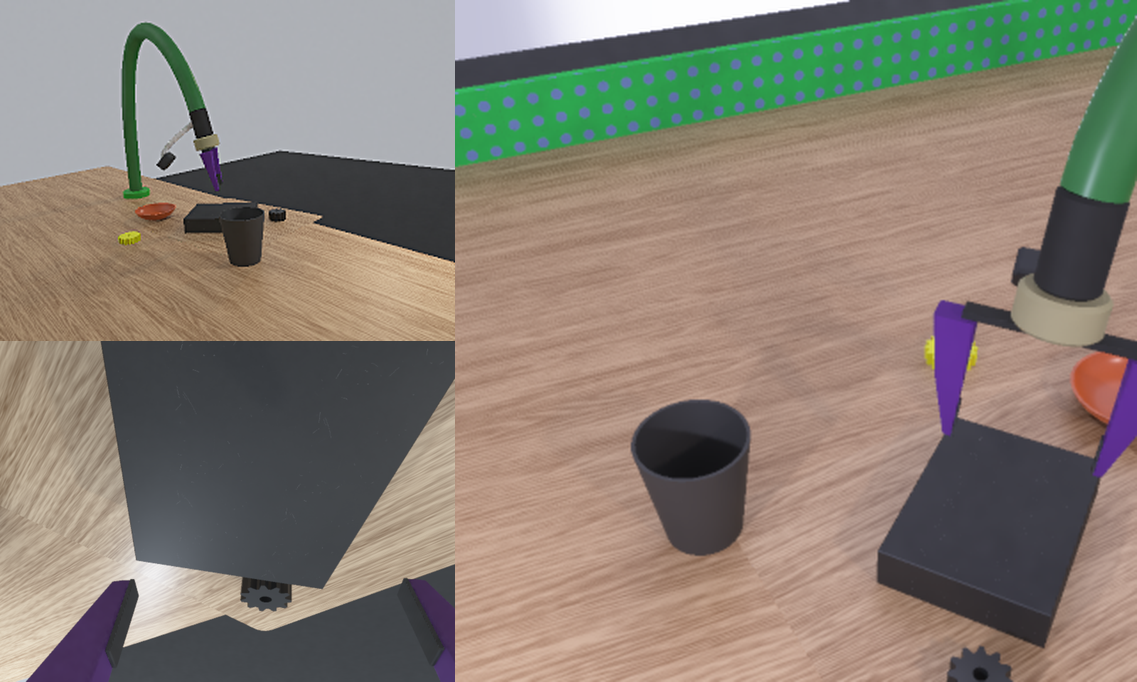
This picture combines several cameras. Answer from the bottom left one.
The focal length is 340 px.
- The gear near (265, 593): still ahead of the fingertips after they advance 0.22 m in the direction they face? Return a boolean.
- False
